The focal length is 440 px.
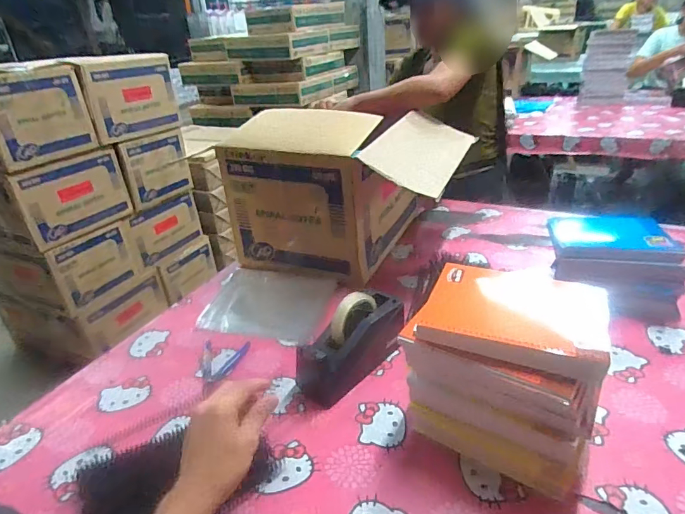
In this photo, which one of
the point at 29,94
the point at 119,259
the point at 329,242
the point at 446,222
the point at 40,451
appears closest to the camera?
the point at 40,451

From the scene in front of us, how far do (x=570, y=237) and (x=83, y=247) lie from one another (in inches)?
71.93

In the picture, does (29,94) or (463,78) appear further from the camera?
(29,94)

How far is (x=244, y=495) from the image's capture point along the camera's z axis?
0.562 metres

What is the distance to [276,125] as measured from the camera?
100.9 cm

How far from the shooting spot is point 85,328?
2.007m

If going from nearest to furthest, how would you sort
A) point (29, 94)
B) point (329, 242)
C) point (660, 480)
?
point (660, 480) < point (329, 242) < point (29, 94)

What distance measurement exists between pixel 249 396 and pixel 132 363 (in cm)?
45.2

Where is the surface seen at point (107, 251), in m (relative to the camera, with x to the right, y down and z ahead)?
(-1.049, -0.024, 1.965)

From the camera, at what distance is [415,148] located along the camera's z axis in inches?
38.49

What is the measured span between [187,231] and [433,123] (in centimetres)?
162.8

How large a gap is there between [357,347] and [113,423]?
0.406 meters

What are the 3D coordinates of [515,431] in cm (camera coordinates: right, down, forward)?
(20.1, 20.3, 51.2)

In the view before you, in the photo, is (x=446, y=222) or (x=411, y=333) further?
(x=446, y=222)

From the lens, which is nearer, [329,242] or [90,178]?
[329,242]

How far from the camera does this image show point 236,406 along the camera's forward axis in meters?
0.451

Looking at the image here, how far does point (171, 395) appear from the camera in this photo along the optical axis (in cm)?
73.7

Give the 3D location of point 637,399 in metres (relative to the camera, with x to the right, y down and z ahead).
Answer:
(0.443, 0.213, 0.659)

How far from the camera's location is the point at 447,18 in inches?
49.84

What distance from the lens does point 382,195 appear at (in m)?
0.998

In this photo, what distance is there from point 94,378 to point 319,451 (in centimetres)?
44.7

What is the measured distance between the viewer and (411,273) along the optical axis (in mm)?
1024

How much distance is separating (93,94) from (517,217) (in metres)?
1.667
